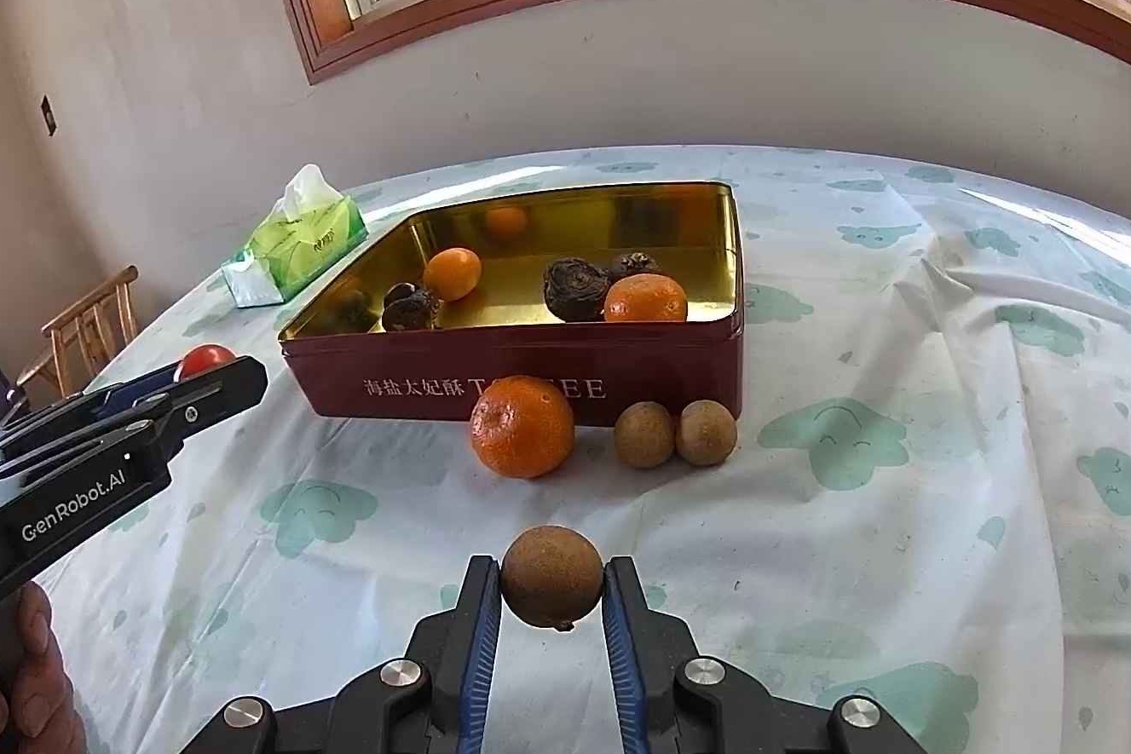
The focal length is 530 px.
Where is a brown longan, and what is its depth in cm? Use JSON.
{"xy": [551, 576], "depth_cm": 11.0}
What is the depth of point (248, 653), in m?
0.172
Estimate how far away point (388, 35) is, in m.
0.649
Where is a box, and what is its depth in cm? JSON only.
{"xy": [425, 368], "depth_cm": 22.9}
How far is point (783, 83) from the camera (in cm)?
50.8
